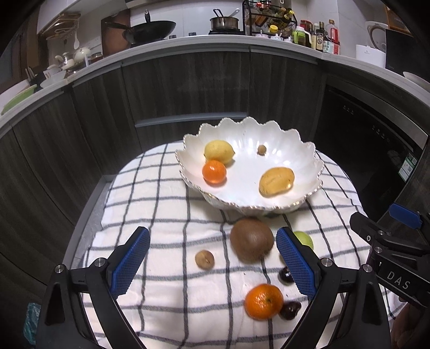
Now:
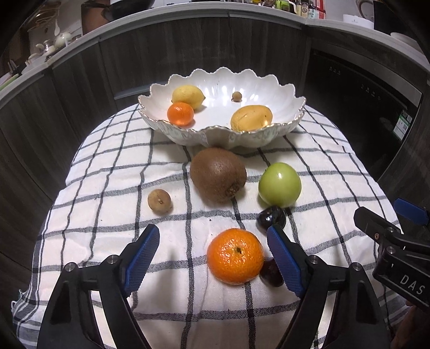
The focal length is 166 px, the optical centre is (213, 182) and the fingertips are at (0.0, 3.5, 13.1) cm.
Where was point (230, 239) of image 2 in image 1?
[263, 292]
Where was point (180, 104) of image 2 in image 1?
[214, 163]
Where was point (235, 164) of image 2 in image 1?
[267, 236]
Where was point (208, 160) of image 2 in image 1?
[247, 233]
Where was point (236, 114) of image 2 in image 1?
[265, 178]
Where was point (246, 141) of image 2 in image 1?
[274, 211]
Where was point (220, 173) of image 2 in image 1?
[257, 245]
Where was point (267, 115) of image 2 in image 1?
[290, 179]
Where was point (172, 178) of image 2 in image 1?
[214, 239]
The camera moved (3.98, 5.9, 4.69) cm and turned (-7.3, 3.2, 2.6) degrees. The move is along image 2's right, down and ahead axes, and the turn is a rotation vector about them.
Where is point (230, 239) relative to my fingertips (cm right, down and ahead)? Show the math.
In image 1: (263, 292)
Lens distortion: too large to triangulate
Depth ≈ 12.1 cm
Right of the camera ≈ 1.3 cm
Down from the camera ≈ 4.3 cm
From the fingertips = (right, down, depth) - fingertips = (1.3, 4.3, 12.1) - (0.0, 3.5, 13.1) = (1.3, 0.8, -1.0) cm
Would closing now pinch that exact spot? yes
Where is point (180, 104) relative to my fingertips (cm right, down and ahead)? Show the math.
In image 1: (214, 163)
Lens distortion: too large to triangulate
Depth ≈ 25.5 cm
Right of the camera ≈ -5.5 cm
Down from the camera ≈ -13.2 cm
From the fingertips = (right, down, depth) - fingertips = (-5.5, -13.2, 25.5) - (0.0, 3.5, 13.1) = (-5.5, -16.7, 12.4) cm
Would closing now pinch that exact spot? no
